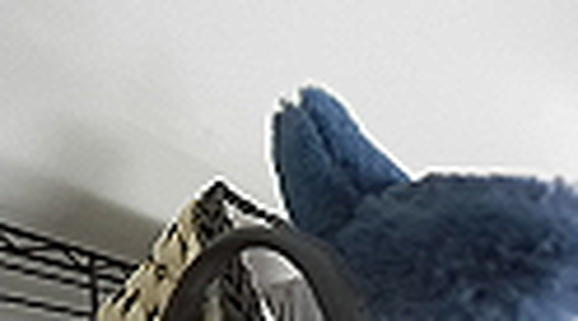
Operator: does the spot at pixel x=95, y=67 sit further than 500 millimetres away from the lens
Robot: no
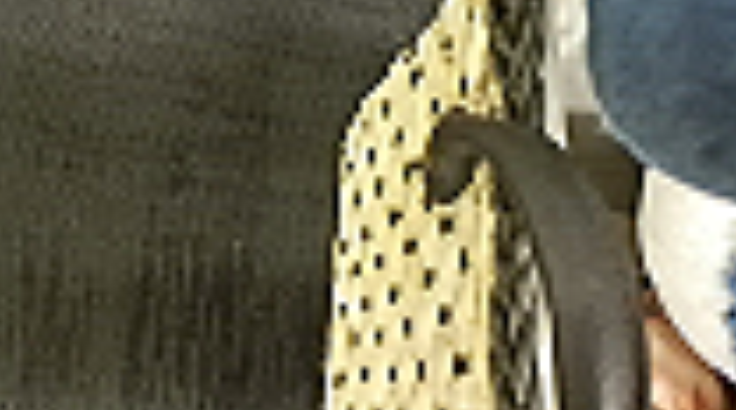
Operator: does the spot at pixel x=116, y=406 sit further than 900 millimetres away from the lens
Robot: no
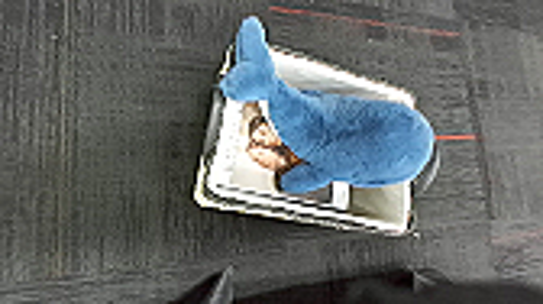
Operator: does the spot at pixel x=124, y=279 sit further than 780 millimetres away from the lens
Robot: no
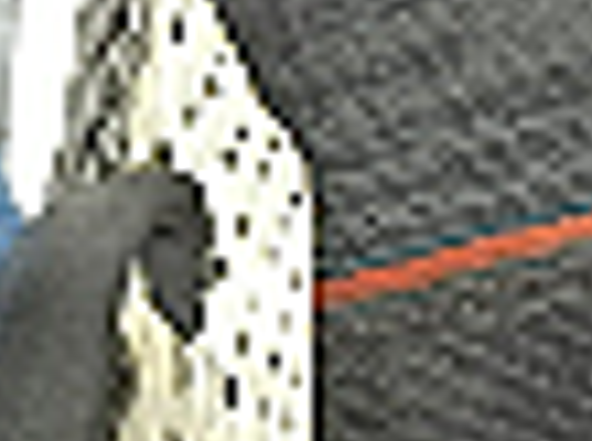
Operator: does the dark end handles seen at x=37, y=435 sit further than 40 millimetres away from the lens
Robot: yes
